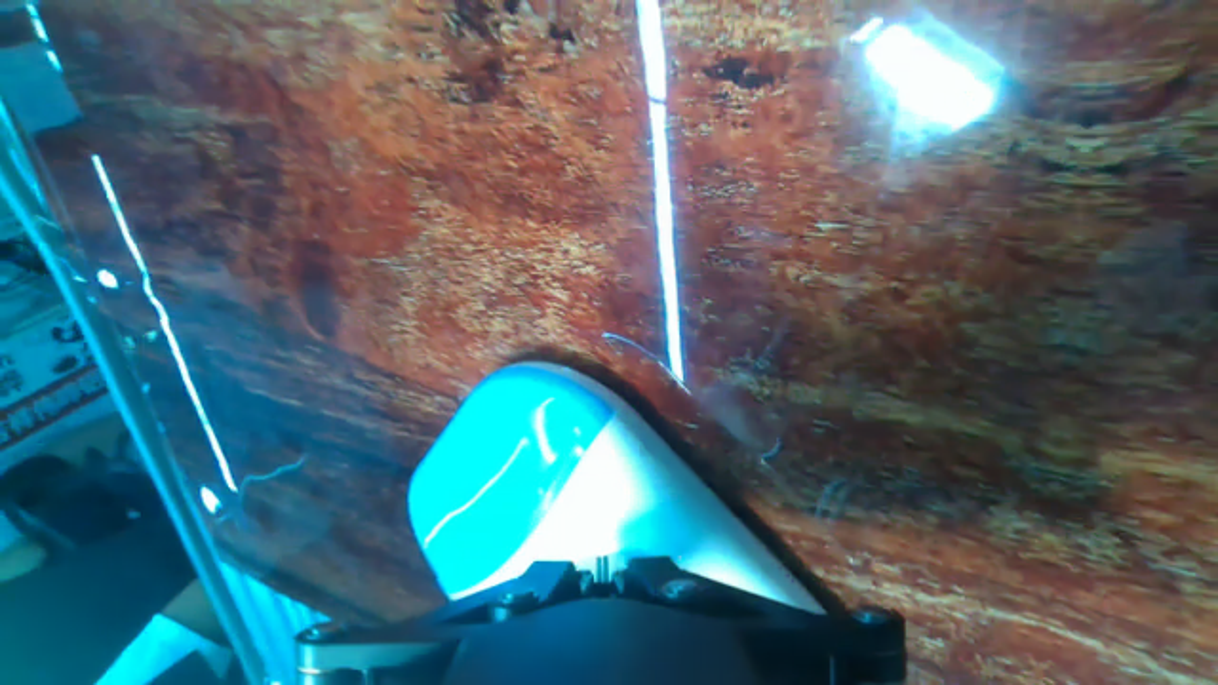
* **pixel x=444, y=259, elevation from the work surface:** 0 millimetres.
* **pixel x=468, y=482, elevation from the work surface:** 26 millimetres.
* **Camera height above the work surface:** 193 millimetres.
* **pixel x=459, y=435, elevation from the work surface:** 21 millimetres.
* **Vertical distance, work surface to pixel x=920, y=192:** 0 millimetres.
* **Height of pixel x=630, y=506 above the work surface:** 25 millimetres.
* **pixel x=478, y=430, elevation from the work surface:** 22 millimetres.
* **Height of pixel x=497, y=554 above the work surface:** 32 millimetres.
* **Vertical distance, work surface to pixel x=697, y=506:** 15 millimetres.
